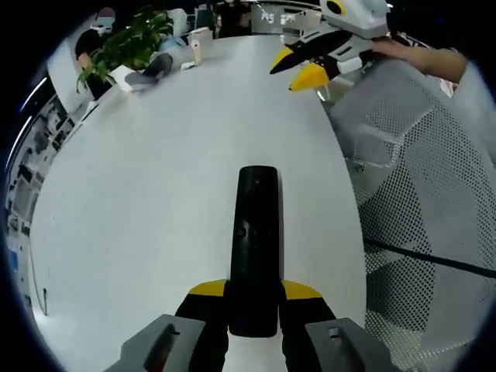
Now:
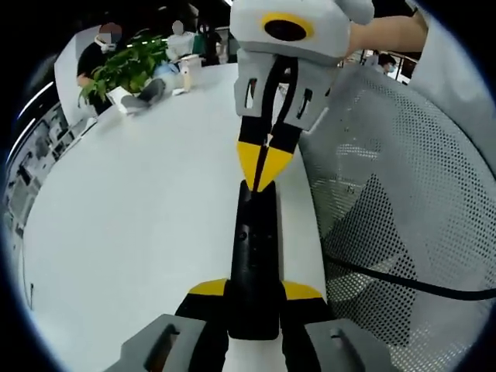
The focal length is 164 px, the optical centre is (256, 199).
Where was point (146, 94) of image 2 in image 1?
[152, 70]
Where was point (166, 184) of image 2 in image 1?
[192, 169]
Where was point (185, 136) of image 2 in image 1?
[206, 113]
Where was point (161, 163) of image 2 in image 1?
[182, 144]
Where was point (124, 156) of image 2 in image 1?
[134, 137]
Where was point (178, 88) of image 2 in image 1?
[188, 62]
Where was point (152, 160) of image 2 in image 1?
[170, 141]
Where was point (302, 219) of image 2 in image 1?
[344, 210]
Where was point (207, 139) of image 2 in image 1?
[233, 117]
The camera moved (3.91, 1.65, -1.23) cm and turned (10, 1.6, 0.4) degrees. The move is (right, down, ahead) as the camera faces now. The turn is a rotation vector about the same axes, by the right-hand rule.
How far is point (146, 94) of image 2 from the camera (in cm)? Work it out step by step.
Match in image 1: (152, 70)
Lens distortion: too large to triangulate
Estimated depth ≈ 39.9 cm
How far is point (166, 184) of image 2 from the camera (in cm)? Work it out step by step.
Match in image 1: (192, 169)
Lens distortion: too large to triangulate
Estimated depth ≈ 19.0 cm
